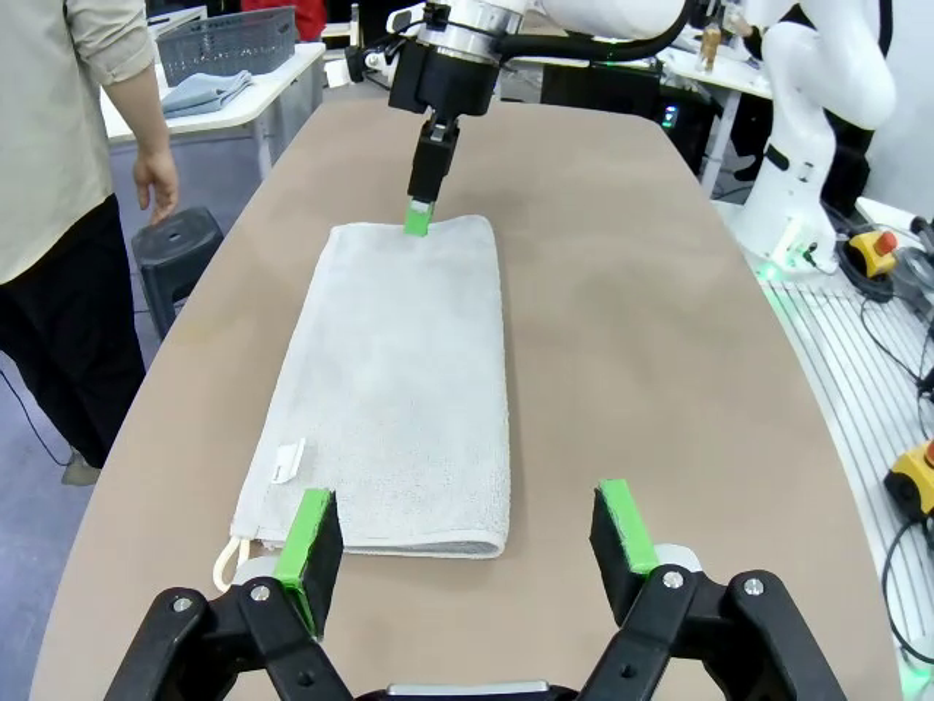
| width (the towel) (inches) | 7 |
